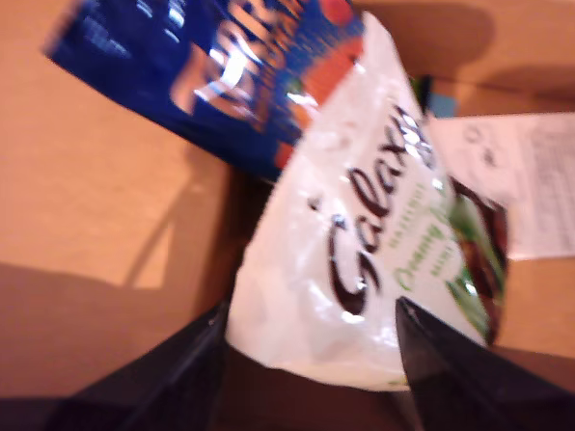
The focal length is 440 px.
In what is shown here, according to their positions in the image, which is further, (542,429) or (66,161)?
(66,161)

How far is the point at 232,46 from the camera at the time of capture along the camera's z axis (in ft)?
0.476

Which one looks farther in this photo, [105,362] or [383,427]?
[383,427]

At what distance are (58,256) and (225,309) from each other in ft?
0.207

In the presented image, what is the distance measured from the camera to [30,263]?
0.146m

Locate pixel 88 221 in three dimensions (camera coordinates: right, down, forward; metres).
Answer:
(-0.067, 0.002, 0.150)

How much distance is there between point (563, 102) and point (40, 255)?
26.7cm

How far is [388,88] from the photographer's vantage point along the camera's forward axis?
0.490ft

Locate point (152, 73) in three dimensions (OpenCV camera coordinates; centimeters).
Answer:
(-3.8, -4.0, 12.5)

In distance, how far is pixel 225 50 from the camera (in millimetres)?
143

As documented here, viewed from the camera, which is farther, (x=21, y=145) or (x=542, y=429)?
(x=21, y=145)

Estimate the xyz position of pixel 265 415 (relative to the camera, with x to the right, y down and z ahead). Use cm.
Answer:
(-0.9, 8.6, 18.8)

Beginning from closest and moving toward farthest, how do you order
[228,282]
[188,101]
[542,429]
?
1. [542,429]
2. [188,101]
3. [228,282]

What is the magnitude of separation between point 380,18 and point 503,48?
0.208ft

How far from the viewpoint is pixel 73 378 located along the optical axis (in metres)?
0.134

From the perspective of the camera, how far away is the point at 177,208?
15.1cm

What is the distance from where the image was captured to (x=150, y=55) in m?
0.125

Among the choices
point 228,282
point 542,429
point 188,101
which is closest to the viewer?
point 542,429

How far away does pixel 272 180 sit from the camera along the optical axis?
0.531 feet

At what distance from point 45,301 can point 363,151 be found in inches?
4.42

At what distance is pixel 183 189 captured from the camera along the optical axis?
0.153m

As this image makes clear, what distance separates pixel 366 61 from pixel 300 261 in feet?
0.240

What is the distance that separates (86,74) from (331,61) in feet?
0.310
